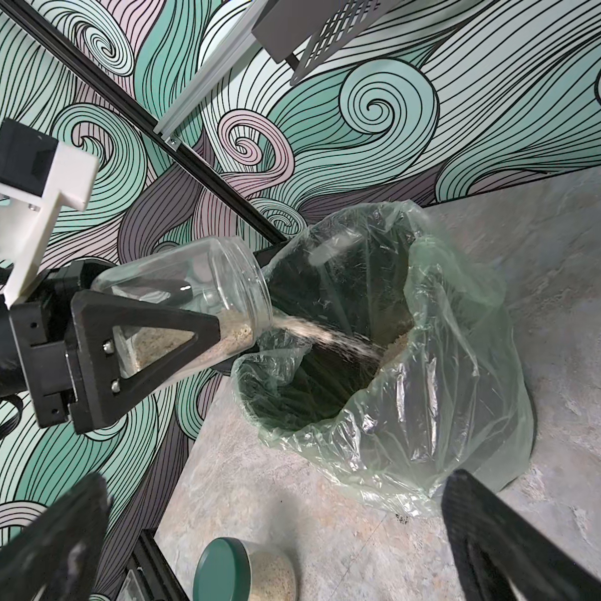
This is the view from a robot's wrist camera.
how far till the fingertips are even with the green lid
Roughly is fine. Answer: 148 mm
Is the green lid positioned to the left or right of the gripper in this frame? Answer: Left
